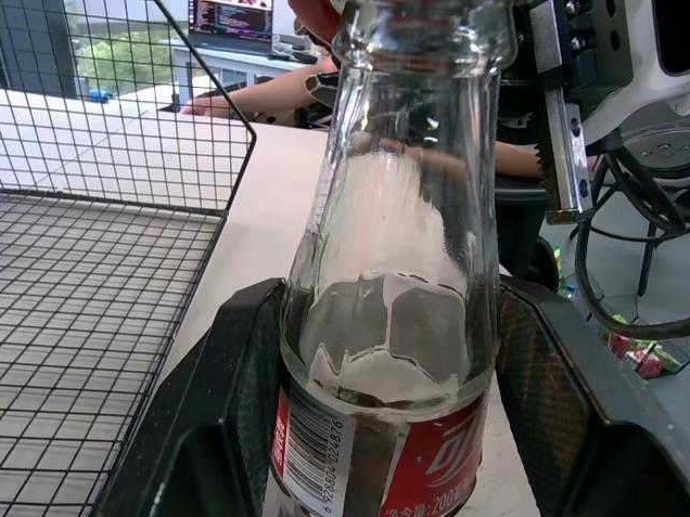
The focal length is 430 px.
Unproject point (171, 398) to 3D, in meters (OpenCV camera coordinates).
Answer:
(-0.025, 0.020, 0.061)

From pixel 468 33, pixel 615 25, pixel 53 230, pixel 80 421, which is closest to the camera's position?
pixel 468 33

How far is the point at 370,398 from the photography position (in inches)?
2.94

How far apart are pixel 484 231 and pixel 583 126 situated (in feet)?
0.334

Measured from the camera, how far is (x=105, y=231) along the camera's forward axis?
30.1 cm

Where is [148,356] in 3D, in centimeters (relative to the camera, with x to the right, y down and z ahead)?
(-9.6, 4.8, 20.9)

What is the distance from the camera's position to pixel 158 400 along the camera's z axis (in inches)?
2.41

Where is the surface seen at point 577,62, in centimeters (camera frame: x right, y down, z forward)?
(7.1, -6.0, 13.0)

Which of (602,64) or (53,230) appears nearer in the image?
(602,64)

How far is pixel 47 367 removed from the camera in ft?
0.639

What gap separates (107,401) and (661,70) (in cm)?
23.6

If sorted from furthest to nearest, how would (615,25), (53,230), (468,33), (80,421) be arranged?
(53,230) → (80,421) → (615,25) → (468,33)

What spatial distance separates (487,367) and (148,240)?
0.907 ft

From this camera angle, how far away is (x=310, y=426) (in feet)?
0.264

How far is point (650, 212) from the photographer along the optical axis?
20.9 cm

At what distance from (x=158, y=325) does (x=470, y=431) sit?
0.191 m

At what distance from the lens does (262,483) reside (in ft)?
0.234

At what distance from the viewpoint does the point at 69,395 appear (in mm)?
184

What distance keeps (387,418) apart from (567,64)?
0.121 meters

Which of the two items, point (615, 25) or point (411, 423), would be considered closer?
point (411, 423)

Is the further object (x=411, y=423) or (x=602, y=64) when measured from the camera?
(x=602, y=64)

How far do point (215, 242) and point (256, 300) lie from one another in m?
0.236

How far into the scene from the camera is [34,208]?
1.026ft
